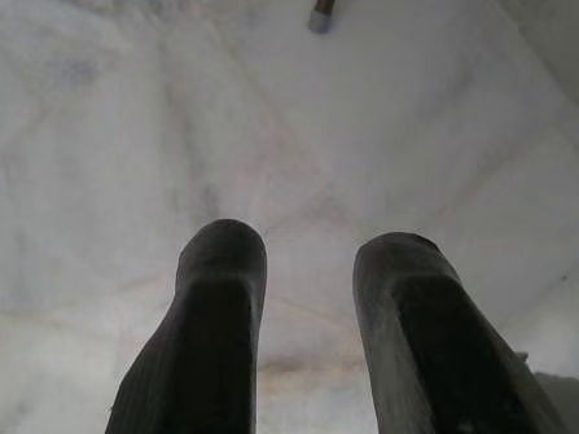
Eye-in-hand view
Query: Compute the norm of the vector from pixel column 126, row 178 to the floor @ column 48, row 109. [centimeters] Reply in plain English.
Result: Straight-line distance, pixel column 126, row 178 to the floor @ column 48, row 109: 14.6 centimeters.
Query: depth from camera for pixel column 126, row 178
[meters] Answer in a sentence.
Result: Looking through the camera, pixel column 126, row 178 is about 0.687 meters away.
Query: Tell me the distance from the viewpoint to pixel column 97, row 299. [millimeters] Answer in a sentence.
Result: Pixel column 97, row 299 has a depth from the camera of 689 millimeters.
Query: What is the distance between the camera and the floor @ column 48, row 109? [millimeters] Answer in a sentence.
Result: The floor @ column 48, row 109 has a depth from the camera of 703 millimeters.
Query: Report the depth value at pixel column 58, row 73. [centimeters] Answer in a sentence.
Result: The depth of pixel column 58, row 73 is 70.3 centimeters.
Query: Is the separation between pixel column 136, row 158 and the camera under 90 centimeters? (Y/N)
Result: Y
